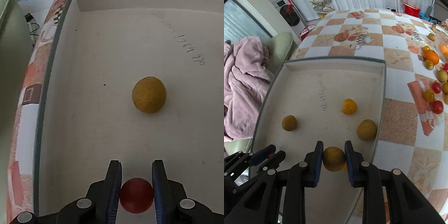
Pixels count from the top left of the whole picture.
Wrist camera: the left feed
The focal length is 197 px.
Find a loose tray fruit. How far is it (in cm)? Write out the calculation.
Pixel: (149, 94)
Edge pixels: (149, 76), (149, 113)
Apparent size = 113 − 76 = 37 px
Physical size ≈ 2.7 cm
Depth = focal length × physical size / apparent size = 197 × 2.7 / 37 = 14.4 cm
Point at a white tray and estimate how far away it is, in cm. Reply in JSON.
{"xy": [215, 3], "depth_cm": 18.8}
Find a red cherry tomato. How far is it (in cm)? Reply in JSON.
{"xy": [136, 199], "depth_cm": 10.3}
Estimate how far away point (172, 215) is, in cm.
7.2
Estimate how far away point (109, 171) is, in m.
0.10
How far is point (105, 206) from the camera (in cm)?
7.6
